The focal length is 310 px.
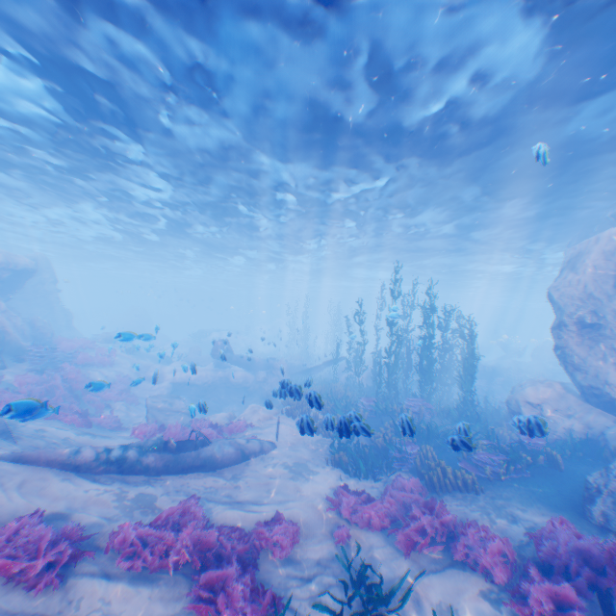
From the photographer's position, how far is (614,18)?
23.6ft

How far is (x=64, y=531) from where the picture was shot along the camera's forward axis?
5562 mm

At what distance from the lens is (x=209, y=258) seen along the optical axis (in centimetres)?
4044

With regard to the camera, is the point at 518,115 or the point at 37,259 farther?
the point at 37,259

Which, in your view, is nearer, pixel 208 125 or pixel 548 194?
pixel 208 125

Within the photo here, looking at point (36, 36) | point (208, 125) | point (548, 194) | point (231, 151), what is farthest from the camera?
point (548, 194)

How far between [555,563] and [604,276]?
12635mm

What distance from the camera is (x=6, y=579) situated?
4859mm

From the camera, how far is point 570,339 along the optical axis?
12.9 meters

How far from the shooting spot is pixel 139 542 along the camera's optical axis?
583cm

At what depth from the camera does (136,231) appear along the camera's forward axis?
29.3 m

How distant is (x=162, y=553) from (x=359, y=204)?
60.2 ft

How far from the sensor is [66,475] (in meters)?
7.74

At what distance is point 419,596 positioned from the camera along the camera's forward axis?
19.4ft

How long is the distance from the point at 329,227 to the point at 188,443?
60.2ft

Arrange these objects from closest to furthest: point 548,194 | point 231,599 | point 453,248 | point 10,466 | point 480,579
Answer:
point 231,599 < point 480,579 < point 10,466 < point 548,194 < point 453,248

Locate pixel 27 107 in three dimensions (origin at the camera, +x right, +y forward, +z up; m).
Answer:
(-10.83, 11.89, 7.75)

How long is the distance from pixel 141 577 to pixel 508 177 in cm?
1916

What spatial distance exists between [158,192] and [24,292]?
59.7 feet

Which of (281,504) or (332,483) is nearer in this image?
(281,504)

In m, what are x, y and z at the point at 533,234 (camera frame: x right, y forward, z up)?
(16.51, 22.53, 5.39)

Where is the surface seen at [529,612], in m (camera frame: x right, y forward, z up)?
(3.76, 5.23, -5.17)

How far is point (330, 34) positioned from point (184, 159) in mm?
9655
